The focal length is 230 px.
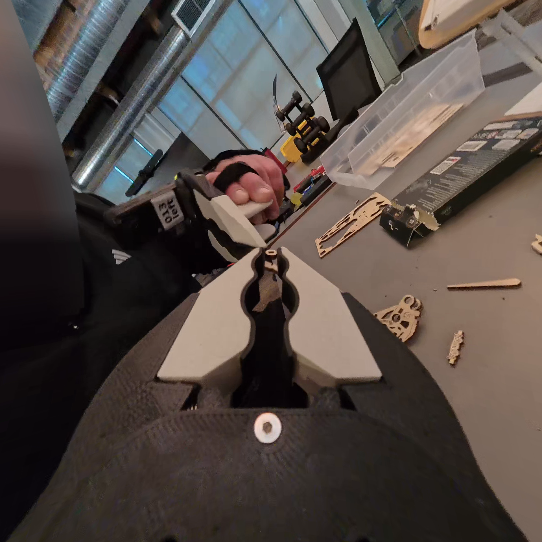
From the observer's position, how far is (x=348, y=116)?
108.5 centimetres

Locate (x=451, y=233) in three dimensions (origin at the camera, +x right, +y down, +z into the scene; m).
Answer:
(0.227, -0.048, 0.285)

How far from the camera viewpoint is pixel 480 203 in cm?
28.2

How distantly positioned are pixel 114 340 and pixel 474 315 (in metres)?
0.370

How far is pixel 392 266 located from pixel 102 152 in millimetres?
5057

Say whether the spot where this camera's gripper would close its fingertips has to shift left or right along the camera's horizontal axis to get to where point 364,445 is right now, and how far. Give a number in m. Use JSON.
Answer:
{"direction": "right", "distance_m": 0.019}

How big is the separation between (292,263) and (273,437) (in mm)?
76

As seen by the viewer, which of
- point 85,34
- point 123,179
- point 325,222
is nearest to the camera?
point 325,222

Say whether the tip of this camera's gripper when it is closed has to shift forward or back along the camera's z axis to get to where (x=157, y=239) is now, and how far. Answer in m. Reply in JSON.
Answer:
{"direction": "forward", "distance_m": 0.239}

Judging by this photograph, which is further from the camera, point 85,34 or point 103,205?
point 85,34

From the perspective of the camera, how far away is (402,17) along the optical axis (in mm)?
3646

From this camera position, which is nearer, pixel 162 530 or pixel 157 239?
pixel 162 530

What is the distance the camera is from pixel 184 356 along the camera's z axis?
0.226 ft

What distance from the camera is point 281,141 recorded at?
4807 millimetres

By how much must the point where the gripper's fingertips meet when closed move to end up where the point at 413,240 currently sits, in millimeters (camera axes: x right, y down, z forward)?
(202, -29, 172)

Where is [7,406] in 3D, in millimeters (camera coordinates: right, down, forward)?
(-214, 110, 184)

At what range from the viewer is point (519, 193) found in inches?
10.00

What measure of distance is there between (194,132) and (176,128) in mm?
354

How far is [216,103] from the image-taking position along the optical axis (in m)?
4.431

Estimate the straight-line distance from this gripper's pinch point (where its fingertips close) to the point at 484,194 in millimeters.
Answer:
310

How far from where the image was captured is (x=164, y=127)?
4.407 metres

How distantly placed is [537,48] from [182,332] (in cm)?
51.1

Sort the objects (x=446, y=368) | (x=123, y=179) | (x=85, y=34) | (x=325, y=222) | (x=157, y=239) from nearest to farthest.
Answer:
(x=446, y=368)
(x=157, y=239)
(x=325, y=222)
(x=85, y=34)
(x=123, y=179)

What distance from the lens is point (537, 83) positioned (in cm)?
34.8

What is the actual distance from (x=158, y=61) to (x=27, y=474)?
4978 millimetres

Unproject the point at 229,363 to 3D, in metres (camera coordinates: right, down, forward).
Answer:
(-0.012, 0.027, 0.067)
